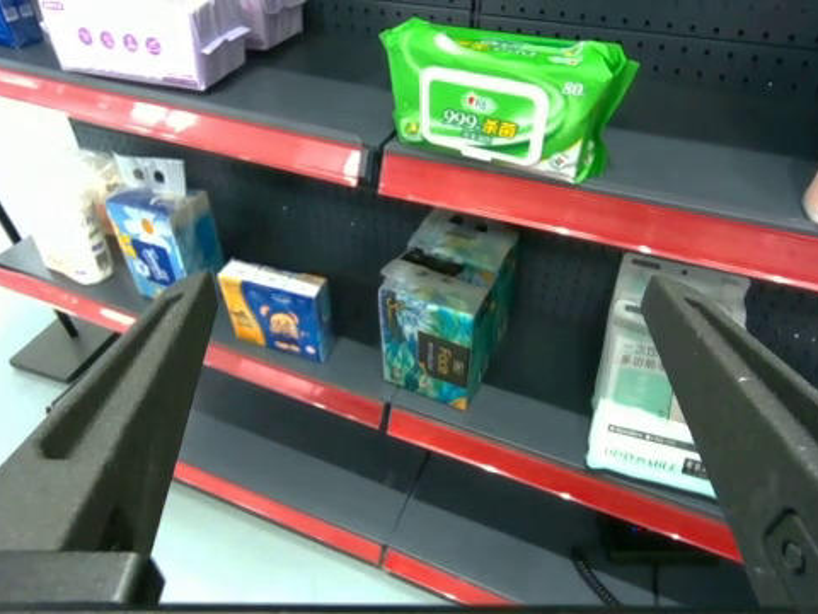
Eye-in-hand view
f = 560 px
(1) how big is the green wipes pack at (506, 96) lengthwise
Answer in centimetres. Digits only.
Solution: 18.7
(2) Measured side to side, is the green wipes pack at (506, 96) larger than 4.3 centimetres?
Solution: yes
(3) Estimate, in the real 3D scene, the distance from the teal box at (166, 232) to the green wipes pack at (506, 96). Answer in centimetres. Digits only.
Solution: 54.7
